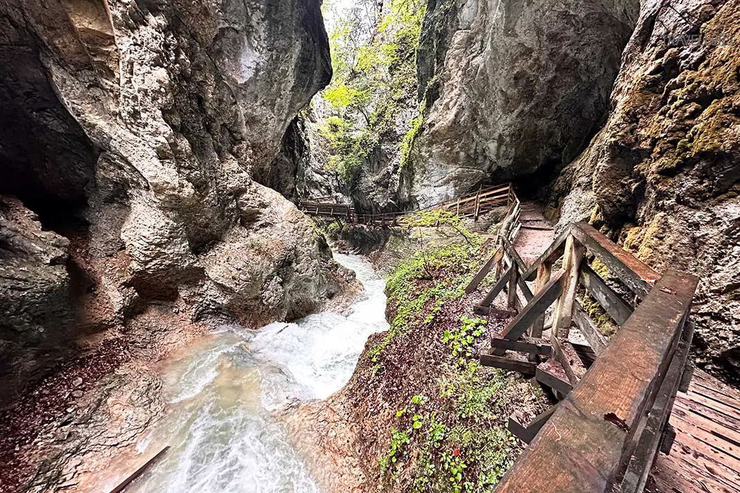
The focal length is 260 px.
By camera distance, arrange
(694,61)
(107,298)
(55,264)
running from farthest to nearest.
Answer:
(107,298) → (55,264) → (694,61)

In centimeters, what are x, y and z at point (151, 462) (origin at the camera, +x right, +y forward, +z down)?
(-354, 420, 349)

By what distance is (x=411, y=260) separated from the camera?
32.0 ft

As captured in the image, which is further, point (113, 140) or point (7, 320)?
point (113, 140)

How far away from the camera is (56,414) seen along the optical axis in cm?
443

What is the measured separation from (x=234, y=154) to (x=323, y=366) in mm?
7574

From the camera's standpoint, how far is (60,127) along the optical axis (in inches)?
251

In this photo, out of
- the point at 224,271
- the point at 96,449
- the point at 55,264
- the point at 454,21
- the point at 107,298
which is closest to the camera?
the point at 96,449

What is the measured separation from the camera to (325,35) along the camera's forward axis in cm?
1129

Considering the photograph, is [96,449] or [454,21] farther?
[454,21]

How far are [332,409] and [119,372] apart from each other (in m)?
4.48

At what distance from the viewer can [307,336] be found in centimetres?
797

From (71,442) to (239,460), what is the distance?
106 inches

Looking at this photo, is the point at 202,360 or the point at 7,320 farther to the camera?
the point at 202,360

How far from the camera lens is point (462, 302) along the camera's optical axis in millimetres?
5152

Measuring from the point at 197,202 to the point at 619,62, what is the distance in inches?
500

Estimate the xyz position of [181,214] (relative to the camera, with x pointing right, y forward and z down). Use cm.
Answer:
(-506, 695, -85)

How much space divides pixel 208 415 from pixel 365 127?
20806 mm

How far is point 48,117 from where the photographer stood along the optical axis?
20.4 feet

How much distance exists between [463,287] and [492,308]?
1312 millimetres

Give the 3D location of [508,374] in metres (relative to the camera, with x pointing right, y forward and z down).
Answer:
(1.76, 3.28, 1.62)

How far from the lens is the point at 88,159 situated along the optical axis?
6.85 meters

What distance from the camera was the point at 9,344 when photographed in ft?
14.3
